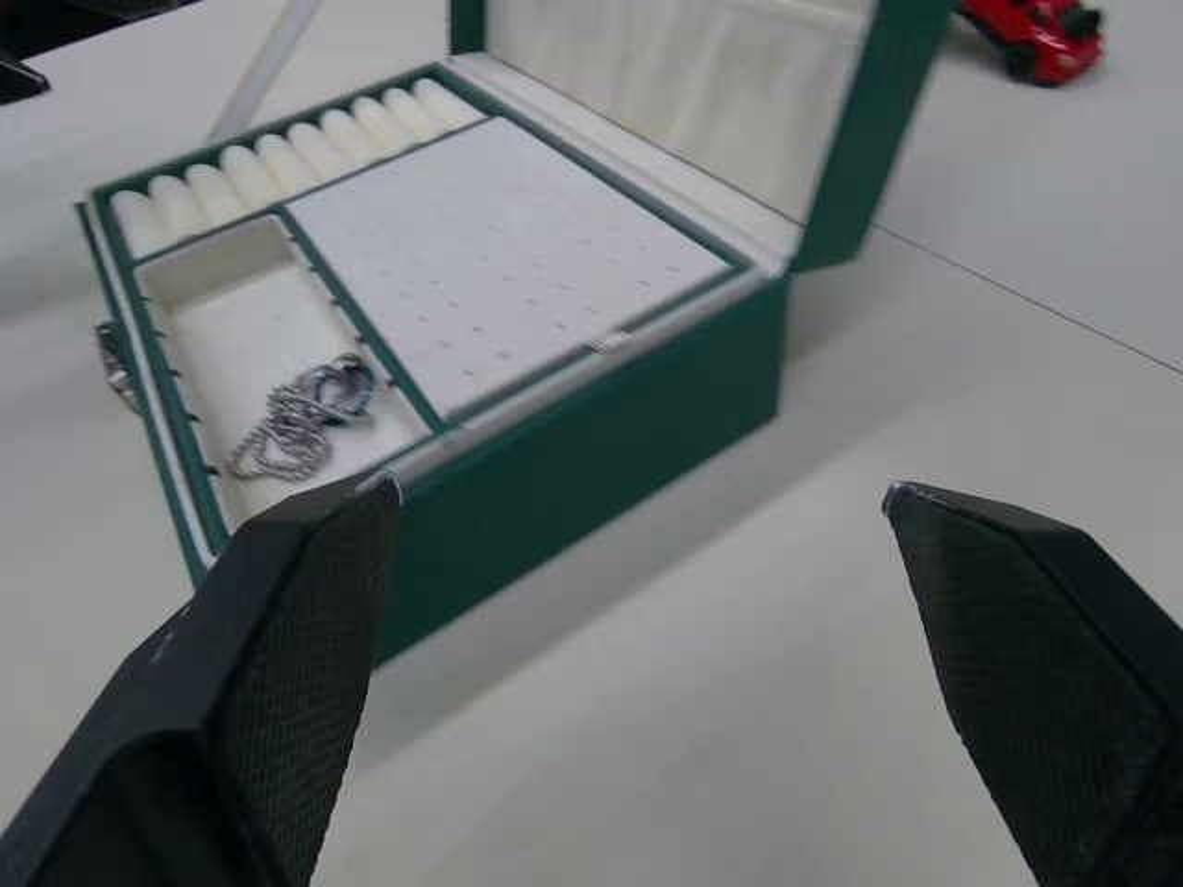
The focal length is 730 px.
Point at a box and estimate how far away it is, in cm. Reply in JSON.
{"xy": [557, 281], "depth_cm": 20.4}
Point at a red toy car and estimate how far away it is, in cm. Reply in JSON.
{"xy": [1045, 37], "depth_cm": 35.4}
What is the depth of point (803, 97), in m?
0.197
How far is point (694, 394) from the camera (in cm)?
20.2
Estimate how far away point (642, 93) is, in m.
0.256
